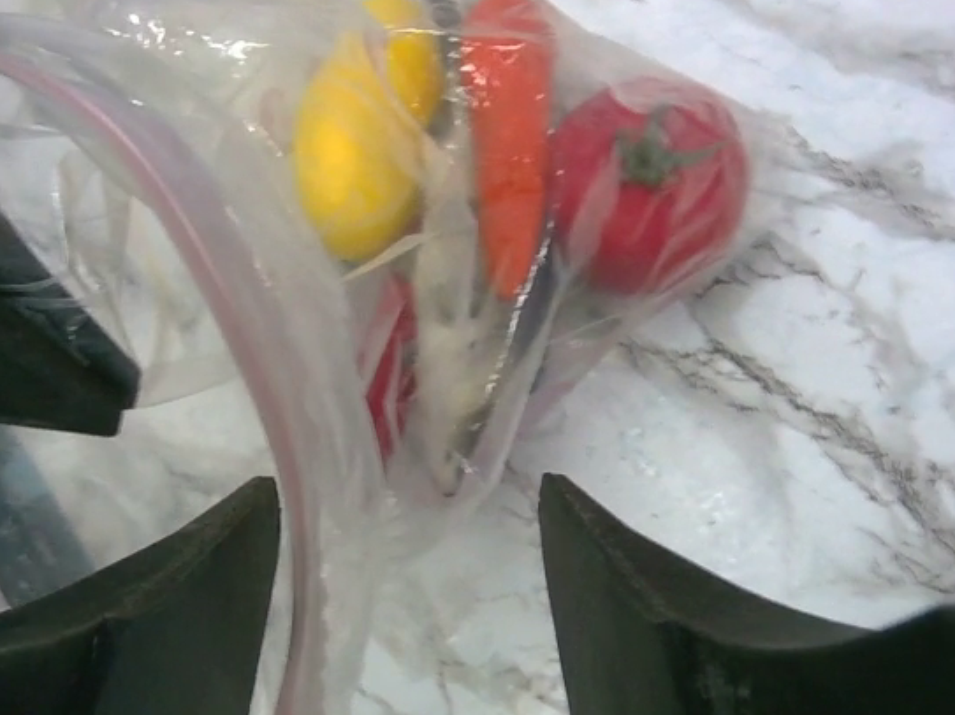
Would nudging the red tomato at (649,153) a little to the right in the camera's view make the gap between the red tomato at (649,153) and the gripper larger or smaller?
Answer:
larger
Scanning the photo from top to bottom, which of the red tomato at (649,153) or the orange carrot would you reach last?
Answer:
the red tomato
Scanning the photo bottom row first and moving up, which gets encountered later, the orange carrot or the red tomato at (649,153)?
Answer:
the orange carrot
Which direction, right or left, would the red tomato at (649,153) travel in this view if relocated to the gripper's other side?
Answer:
left
